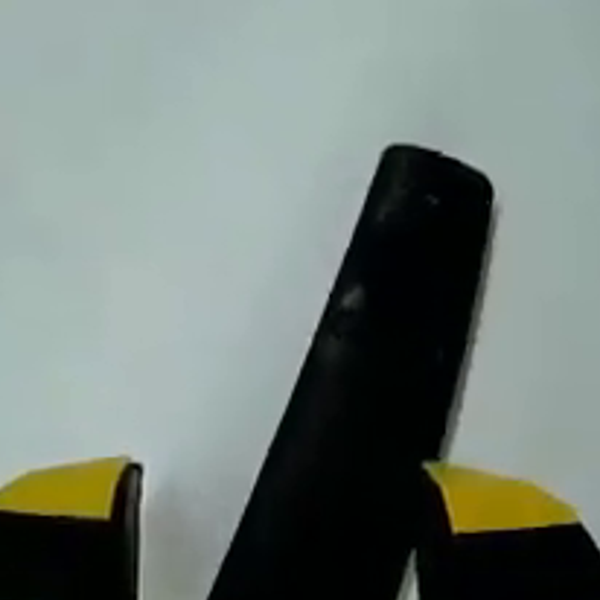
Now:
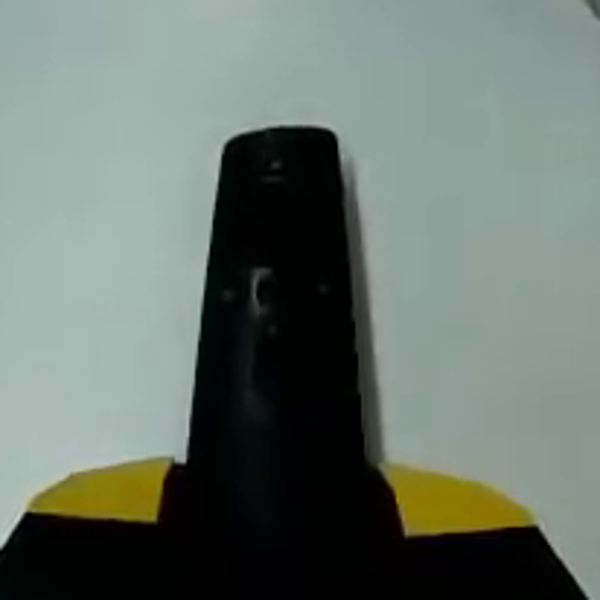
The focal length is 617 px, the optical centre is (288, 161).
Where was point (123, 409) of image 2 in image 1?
hidden
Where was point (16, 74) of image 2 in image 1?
[352, 42]
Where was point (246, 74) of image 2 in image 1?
out of view
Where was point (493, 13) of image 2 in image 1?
out of view
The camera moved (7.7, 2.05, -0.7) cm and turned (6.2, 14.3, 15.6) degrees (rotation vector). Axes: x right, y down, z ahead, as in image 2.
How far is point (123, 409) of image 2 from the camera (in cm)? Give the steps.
In image 1: hidden, so can't triangulate
Depth by eye ≈ 14.0 cm
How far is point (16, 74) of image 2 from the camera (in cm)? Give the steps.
In image 1: (352, 42)
Lens distortion: too large to triangulate
Depth by eye ≈ 25.9 cm
